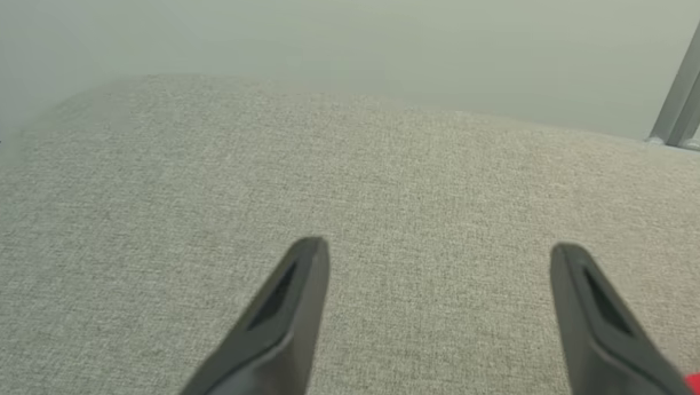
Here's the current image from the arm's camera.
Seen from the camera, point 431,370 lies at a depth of 9 in.
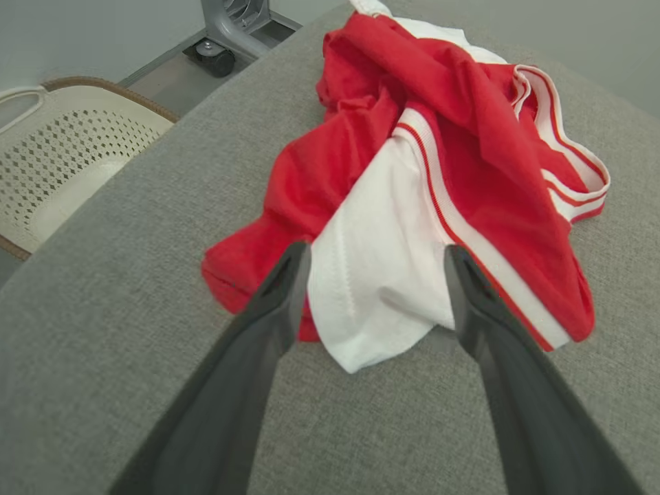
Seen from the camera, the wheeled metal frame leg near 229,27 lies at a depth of 25 in.
